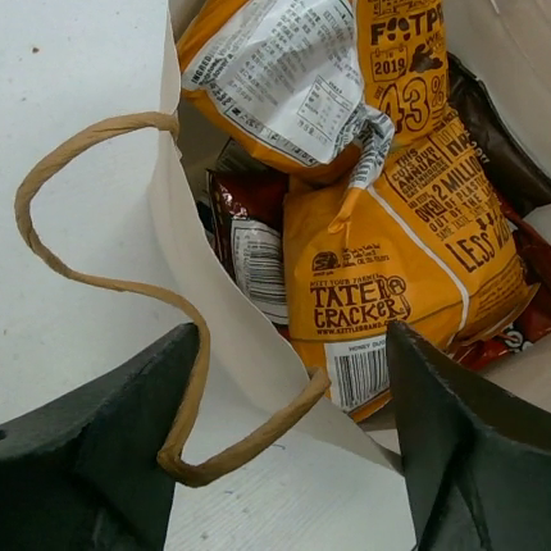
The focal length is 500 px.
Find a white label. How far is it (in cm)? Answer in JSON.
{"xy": [356, 364], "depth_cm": 21.2}
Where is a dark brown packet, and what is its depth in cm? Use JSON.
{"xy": [510, 169], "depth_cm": 27.4}
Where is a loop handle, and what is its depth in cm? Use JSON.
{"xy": [191, 474], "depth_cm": 11.5}
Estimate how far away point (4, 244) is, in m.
0.365
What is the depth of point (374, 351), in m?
0.211
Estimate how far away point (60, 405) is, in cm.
8.8
